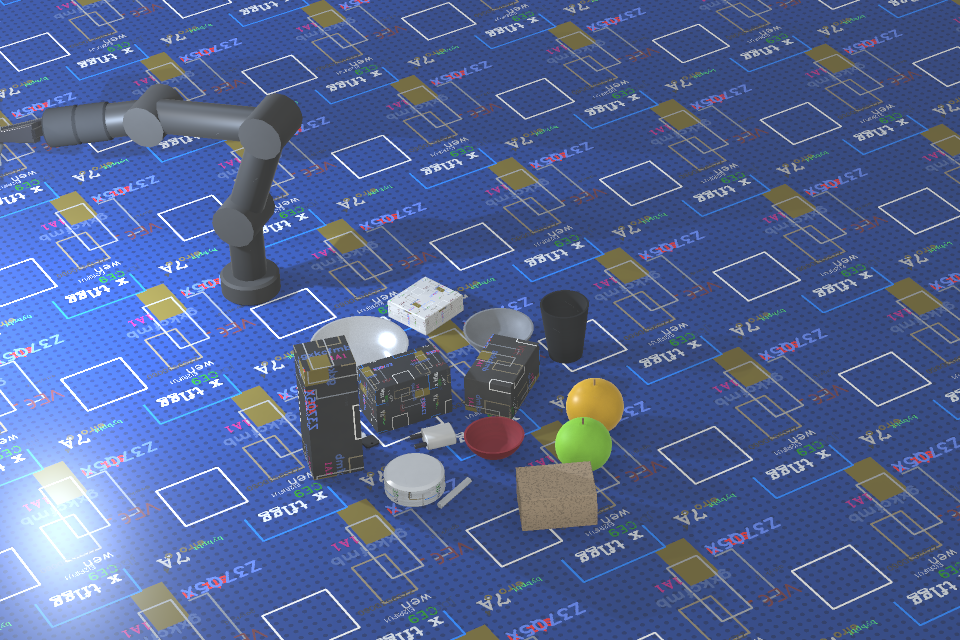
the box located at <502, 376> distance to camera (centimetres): 426
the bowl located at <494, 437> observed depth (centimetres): 423
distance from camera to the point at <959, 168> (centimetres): 477
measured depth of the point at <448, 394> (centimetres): 427
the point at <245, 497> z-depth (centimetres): 415
